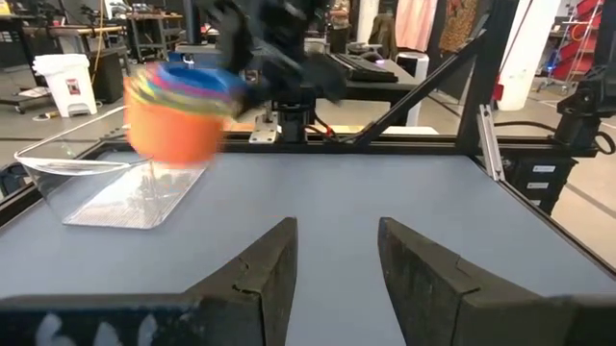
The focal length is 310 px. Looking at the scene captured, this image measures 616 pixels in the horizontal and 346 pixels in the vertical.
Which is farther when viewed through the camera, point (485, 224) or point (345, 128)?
point (345, 128)

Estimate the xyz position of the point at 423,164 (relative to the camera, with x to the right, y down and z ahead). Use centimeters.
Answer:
(21.3, -2.1, 59.1)

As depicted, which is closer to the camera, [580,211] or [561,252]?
[561,252]

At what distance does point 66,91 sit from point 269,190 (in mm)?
3716

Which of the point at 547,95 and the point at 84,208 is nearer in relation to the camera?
the point at 84,208

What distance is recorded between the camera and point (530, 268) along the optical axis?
1.149 ft

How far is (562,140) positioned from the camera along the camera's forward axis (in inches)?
25.94

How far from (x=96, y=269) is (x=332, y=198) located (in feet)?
0.994

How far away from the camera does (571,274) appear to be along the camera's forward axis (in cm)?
34.3

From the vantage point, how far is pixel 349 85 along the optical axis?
957 millimetres

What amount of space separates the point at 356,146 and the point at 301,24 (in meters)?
0.348

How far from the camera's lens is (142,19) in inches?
176.04

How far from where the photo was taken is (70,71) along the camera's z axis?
10.138 ft

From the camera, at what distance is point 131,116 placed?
239mm

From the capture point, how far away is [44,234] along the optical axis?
369mm

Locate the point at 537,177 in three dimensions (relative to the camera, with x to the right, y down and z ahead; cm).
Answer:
(48.3, 0.3, 65.8)

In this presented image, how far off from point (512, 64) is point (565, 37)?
134.8 centimetres

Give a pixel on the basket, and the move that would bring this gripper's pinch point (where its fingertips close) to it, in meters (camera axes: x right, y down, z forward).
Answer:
(106,183), offset (-0.240, -0.011, 0.238)
